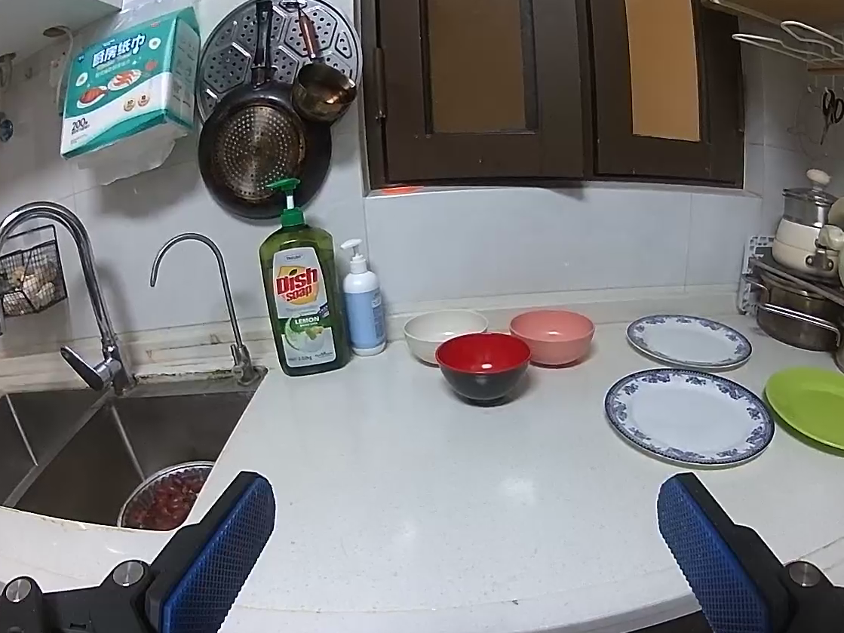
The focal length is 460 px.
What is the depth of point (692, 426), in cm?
50.1
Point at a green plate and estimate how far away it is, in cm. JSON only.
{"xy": [830, 409], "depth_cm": 49.0}
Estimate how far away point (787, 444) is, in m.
0.444
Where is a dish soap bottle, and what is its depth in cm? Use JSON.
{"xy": [304, 290], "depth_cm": 62.9}
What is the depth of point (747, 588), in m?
0.066
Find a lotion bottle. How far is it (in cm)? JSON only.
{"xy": [363, 299], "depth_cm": 69.5}
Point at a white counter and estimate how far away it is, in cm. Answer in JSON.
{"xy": [433, 495], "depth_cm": 42.8}
